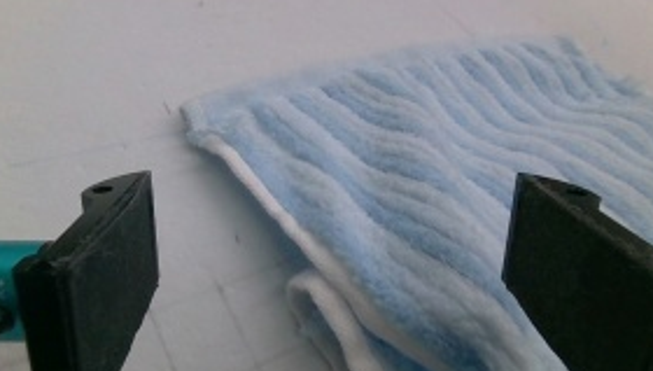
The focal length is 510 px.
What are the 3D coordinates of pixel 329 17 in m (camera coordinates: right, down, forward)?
(0.001, -0.084, 0.253)

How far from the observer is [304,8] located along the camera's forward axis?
0.822 ft

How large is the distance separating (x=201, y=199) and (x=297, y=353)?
0.180 ft

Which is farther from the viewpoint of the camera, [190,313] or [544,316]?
[190,313]

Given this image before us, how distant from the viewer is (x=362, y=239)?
14.7cm

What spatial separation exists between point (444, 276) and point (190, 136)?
0.092 metres

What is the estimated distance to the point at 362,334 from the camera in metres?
0.122

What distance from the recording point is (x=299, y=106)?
189 millimetres

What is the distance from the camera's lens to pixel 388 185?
0.564 feet

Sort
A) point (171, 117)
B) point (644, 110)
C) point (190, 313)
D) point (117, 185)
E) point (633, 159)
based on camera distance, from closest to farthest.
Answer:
point (117, 185), point (190, 313), point (171, 117), point (633, 159), point (644, 110)

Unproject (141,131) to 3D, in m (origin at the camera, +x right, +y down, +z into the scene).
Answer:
(-0.062, -0.018, 0.164)

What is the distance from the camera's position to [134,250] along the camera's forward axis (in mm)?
87

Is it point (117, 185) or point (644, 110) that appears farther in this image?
point (644, 110)

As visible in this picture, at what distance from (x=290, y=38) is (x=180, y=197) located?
107 mm

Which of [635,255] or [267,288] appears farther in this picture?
[267,288]

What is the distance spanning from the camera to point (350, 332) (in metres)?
0.121

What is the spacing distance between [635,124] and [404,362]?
19.3cm

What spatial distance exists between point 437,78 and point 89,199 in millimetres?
177

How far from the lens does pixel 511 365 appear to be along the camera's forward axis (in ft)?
0.380

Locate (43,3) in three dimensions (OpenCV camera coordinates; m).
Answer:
(-0.111, -0.071, 0.187)

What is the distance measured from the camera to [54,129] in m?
0.152

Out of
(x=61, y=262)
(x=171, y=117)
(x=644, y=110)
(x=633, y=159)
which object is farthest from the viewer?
(x=644, y=110)

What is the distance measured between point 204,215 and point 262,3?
0.131 m
